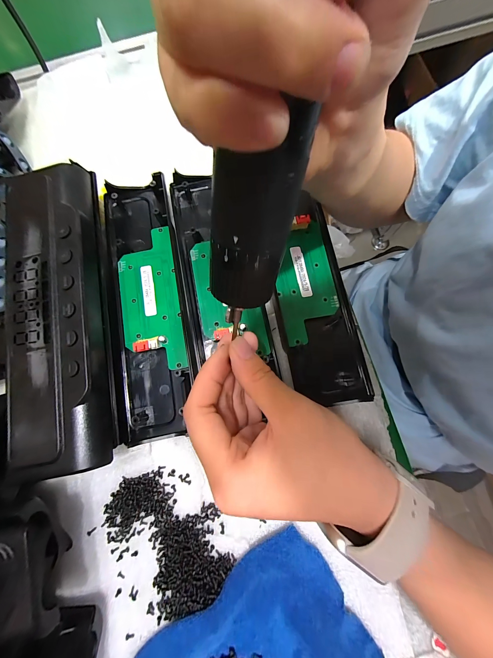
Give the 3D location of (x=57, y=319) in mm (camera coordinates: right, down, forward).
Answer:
(-137, -6, 181)

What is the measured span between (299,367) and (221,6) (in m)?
0.21

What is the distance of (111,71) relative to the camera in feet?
1.03

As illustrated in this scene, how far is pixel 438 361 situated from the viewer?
21.8 centimetres

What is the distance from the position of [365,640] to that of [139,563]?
0.17m

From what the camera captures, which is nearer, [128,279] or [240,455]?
[240,455]

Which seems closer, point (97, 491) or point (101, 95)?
point (97, 491)

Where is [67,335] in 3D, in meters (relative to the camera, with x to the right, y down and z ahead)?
(-0.128, 0.005, 0.177)

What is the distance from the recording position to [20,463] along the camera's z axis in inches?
6.20

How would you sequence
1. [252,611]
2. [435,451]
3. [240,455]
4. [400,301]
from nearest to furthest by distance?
1. [240,455]
2. [252,611]
3. [400,301]
4. [435,451]

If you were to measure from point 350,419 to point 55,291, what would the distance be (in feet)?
0.83

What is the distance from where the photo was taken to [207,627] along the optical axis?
0.563 ft

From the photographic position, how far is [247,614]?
179mm

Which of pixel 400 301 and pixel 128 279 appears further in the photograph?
pixel 400 301

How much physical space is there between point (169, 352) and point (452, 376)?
0.24 m

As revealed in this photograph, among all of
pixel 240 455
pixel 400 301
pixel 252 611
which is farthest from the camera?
pixel 400 301

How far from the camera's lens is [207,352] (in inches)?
8.71

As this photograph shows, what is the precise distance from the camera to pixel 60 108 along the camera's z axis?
0.30m

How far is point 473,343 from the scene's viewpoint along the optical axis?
0.19 metres

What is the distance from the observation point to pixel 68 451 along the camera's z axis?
162 mm

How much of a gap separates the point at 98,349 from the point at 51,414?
0.169ft

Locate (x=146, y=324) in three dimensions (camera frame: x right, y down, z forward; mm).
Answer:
(-91, -4, 226)

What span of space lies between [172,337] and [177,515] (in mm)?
145
